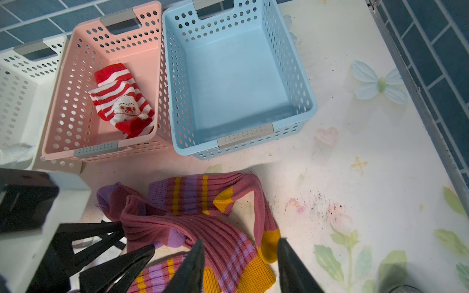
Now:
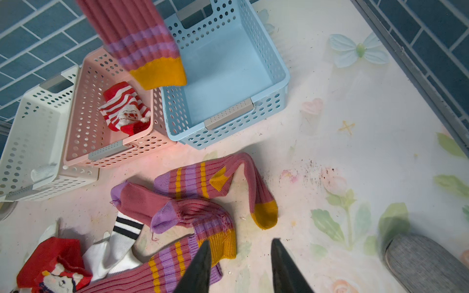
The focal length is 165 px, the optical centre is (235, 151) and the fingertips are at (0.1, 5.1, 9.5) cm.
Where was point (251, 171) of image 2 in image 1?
[261, 199]
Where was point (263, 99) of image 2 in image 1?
[284, 127]
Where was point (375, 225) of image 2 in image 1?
[375, 269]
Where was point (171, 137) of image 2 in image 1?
[177, 150]
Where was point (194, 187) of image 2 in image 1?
[193, 200]
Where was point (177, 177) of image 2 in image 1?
[175, 187]
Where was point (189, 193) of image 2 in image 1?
[187, 206]
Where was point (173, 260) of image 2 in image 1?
[164, 278]
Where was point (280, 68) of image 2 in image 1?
[305, 94]
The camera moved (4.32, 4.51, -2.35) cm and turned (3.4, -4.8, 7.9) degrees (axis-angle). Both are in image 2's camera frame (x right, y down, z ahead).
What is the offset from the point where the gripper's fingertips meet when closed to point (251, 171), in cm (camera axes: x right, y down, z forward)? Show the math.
Same point in image 1: (261, 199)
Lens distortion: small
Corrected for the turn = (261, 199) rotated by (-3.4, 4.8, -7.9) degrees = (283, 206)
Shift in y = 206 - 171 = 35 px
Pixels from centre = 206 - 151 = 55 px
Depth = (focal length * move down - pixels from centre * move ahead) / shift = (165 * 4.51 - 55 * (-2.35)) / 35 = (744.15 - (-129.25)) / 35 = 873.4 / 35 = 25.0 cm
Right of the camera ≈ 2.4 cm
Down from the camera ≈ 2.8 cm
Offset = (right, down, depth) - fingertips = (2.4, 2.8, 25.0) - (0.1, 5.1, 9.5) = (2.3, -2.3, 15.5) cm
Would closing now pinch that exact spot? no
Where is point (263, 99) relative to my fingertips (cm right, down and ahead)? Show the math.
Same point in image 1: (284, 127)
Lens distortion: small
Corrected for the turn = (284, 127) rotated by (-3.4, 4.8, -7.9) degrees = (296, 129)
Shift in x = 296 - 263 = 33 px
Pixels from centre = 296 - 235 = 61 px
Depth = (focal length * move right - pixels from centre * move ahead) / shift = (165 * 4.32 - 61 * (-2.35)) / 33 = (712.8 - (-143.35)) / 33 = 856.15 / 33 = 25.9 cm
Right of the camera ≈ 4.3 cm
Down from the camera ≈ -7.7 cm
Offset = (right, down, depth) - fingertips = (4.3, -7.7, 25.9) - (0.1, 5.1, 9.5) = (4.2, -12.8, 16.4) cm
Would closing now pinch that exact spot? no
